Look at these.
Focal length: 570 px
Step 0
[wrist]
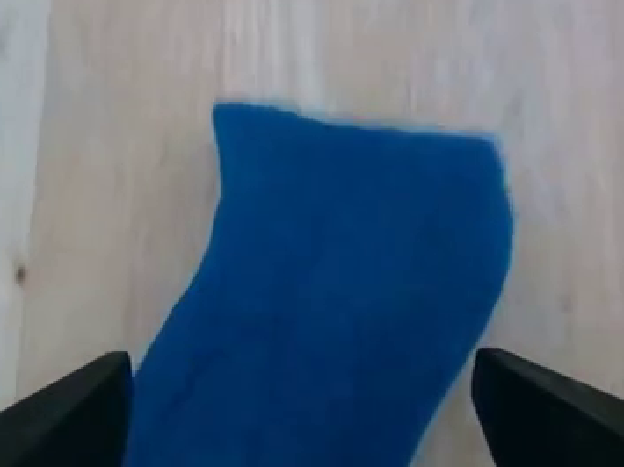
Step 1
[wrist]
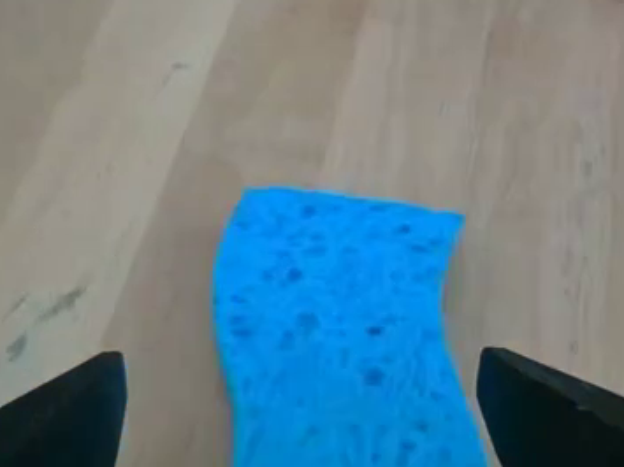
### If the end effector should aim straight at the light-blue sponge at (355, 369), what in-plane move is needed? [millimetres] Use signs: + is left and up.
[-20, -23]

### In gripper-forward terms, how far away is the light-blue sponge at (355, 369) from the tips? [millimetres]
40

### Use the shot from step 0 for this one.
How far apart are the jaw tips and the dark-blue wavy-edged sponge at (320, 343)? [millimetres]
21

